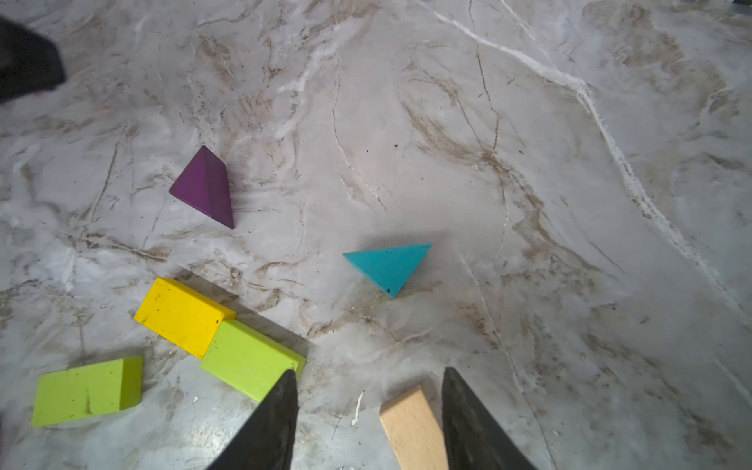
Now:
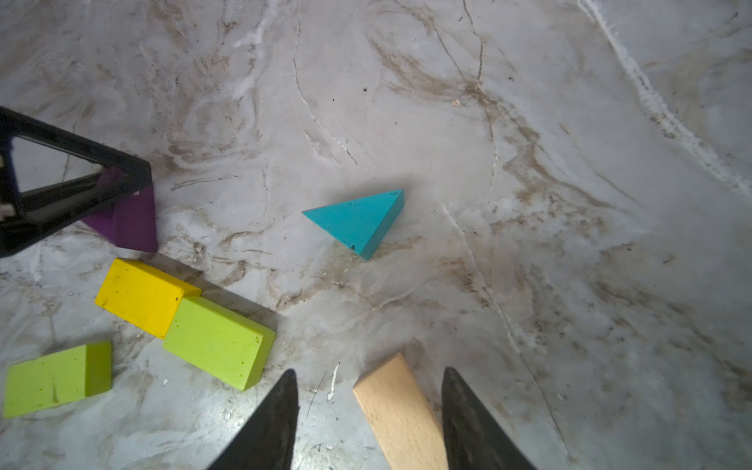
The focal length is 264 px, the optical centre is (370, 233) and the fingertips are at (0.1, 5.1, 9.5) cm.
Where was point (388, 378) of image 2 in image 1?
[411, 409]
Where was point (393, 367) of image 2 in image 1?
[415, 399]
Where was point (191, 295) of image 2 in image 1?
[229, 318]
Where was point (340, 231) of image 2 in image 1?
[378, 275]
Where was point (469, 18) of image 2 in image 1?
[487, 95]
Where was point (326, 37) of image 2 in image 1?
[362, 94]
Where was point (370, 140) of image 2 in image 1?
[399, 191]
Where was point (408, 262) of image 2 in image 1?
[429, 303]
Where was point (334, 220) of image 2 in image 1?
[373, 264]
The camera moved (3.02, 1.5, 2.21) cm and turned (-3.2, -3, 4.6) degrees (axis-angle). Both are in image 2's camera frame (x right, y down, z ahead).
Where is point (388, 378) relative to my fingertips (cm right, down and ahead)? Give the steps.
In image 1: (411, 409)
Lens distortion: small
Without the rotation = (411, 409) rotated by (3.2, 3, -4.6) degrees = (437, 386)
Disparity in x = 437 − 388 = 49 px
Pixels from centre = 437 − 370 = 67 px
Depth = (focal length × move right − pixels from centre × move ahead) ÷ disparity = (264 × 3.02 − 67 × 2.21) ÷ 49 = (797.28 − 148.07) ÷ 49 = 649.21 ÷ 49 = 13.2 cm
Right of the camera ≈ 0.9 cm
Down from the camera ≈ 6.8 cm
From the fingertips = (right, down, depth) − fingertips = (0.9, 6.8, 13.2) − (0.1, 5.1, 9.5) = (0.8, 1.7, 3.7) cm
Would the fingertips close on that exact spot? no
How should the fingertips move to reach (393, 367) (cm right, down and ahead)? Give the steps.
In image 1: (415, 399)
Lens distortion: small
Without the rotation = (415, 399) rotated by (3.2, 3, -4.6) degrees = (440, 376)
Disparity in x = 440 − 393 = 47 px
Pixels from centre = 440 − 370 = 70 px
Depth = (focal length × move right − pixels from centre × move ahead) ÷ disparity = (264 × 3.02 − 70 × 2.21) ÷ 47 = (797.28 − 154.7) ÷ 47 = 642.58 ÷ 47 = 13.7 cm
Right of the camera ≈ 1.2 cm
Down from the camera ≈ 6.5 cm
From the fingertips = (right, down, depth) − fingertips = (1.2, 6.5, 13.7) − (0.1, 5.1, 9.5) = (1.1, 1.4, 4.2) cm
Would the fingertips close on that exact spot? no
